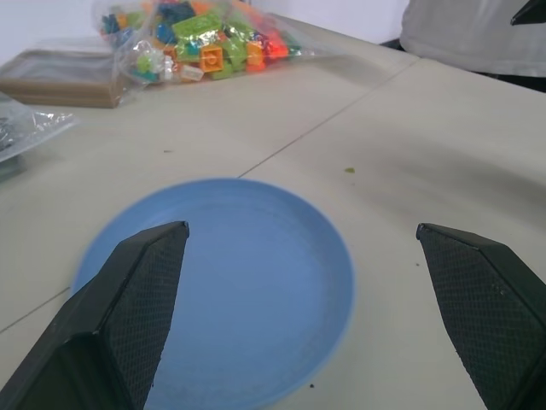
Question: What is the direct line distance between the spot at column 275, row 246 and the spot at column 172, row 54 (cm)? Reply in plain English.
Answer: The spot at column 275, row 246 and the spot at column 172, row 54 sit about 36 centimetres from each other.

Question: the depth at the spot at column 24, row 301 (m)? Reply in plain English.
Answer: From the lens, the spot at column 24, row 301 is about 0.23 metres away.

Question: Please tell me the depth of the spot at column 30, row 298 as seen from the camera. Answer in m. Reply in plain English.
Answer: The distance from the camera to the spot at column 30, row 298 is 0.23 metres.

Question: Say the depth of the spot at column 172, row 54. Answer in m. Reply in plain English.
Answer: From the viewpoint of this photo, the spot at column 172, row 54 is 0.48 metres away.

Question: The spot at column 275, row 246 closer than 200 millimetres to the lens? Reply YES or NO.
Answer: NO

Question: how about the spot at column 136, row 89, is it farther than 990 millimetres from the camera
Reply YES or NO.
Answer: NO

